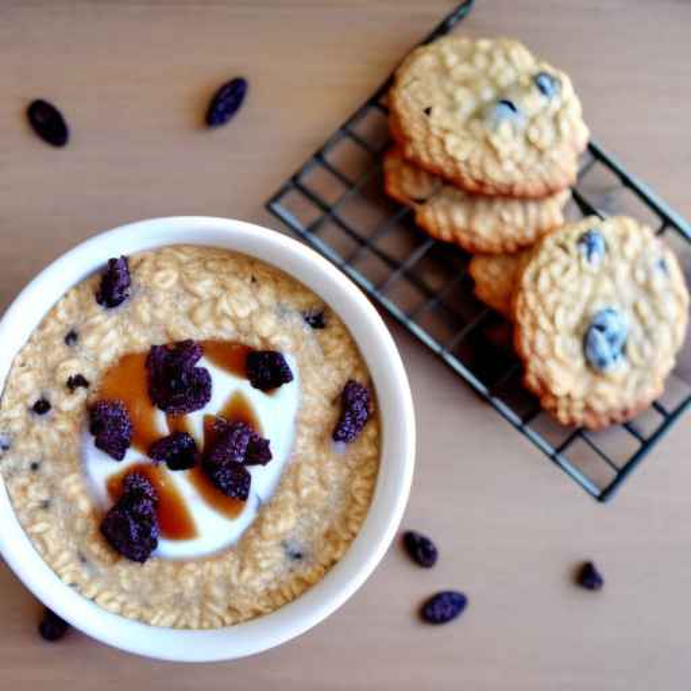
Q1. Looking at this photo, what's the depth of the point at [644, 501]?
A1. About 55.5 cm

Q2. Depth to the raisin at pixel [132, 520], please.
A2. About 47.8 cm

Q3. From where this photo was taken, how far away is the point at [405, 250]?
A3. About 54.6 cm

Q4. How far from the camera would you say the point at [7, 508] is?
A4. About 48.2 cm

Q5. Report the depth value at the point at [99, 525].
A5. About 48.7 cm

